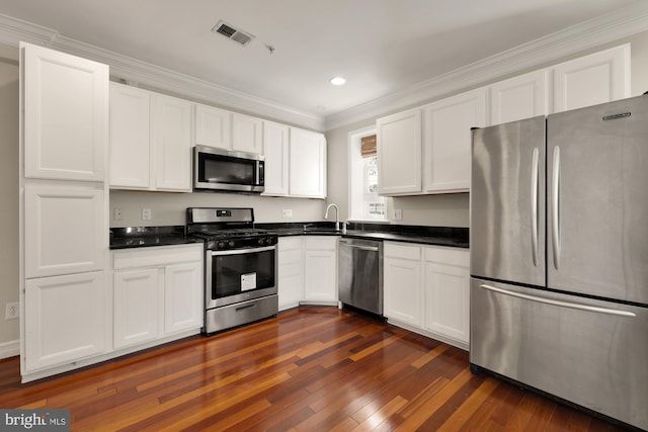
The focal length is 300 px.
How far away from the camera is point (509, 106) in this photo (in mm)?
2494

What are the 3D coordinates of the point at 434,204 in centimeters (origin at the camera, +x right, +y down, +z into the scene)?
(125, -13, 336)

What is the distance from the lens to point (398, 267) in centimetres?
303

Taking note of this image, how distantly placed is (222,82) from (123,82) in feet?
3.20

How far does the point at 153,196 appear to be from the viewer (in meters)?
3.13

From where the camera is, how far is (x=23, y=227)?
2.02 meters

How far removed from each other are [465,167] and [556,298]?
1335mm

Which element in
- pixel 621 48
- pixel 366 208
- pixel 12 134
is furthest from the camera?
pixel 366 208

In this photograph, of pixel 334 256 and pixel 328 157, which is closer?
pixel 334 256

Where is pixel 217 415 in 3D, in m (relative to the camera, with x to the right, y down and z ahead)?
(-0.63, 1.18, 1.75)

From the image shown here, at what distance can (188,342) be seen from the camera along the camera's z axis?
2.73 metres

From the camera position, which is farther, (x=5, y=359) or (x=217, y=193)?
(x=217, y=193)

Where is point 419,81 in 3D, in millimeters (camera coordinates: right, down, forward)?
(1091, -1535, 3389)

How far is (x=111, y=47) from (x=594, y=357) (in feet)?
14.1

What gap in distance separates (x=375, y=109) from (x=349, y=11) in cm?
188

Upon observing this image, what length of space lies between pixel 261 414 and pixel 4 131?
117 inches

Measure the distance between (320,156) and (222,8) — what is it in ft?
7.75

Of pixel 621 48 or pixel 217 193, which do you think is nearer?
pixel 621 48

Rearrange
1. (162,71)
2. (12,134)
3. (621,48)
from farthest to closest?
1. (162,71)
2. (12,134)
3. (621,48)

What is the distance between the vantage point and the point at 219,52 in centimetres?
278

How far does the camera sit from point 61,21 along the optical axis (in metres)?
2.33

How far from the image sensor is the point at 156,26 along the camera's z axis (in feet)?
7.85

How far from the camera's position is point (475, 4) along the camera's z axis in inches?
84.0
